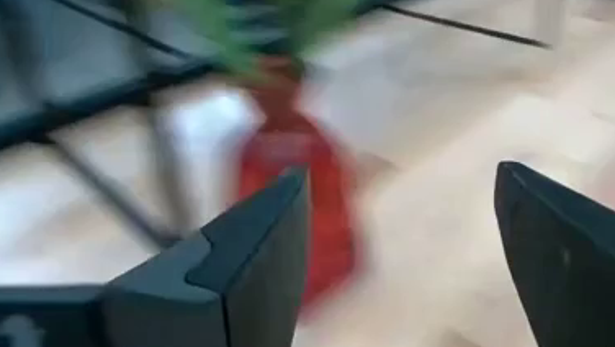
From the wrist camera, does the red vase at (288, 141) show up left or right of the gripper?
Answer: left
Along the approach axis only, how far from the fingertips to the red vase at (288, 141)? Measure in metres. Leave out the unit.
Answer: 0.105
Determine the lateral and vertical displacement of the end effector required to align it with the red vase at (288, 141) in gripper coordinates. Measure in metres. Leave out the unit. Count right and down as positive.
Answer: -0.040, 0.039
